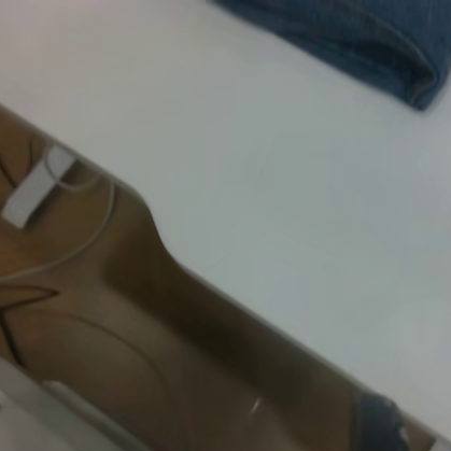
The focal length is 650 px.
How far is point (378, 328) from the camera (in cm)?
38.3
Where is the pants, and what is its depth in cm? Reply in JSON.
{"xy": [382, 38], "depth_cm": 42.1}
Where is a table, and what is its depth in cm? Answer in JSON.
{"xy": [382, 237], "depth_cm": 39.9}
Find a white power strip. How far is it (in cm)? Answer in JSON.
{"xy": [32, 194], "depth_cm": 147.3}
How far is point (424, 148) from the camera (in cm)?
41.4
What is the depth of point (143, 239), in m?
1.431
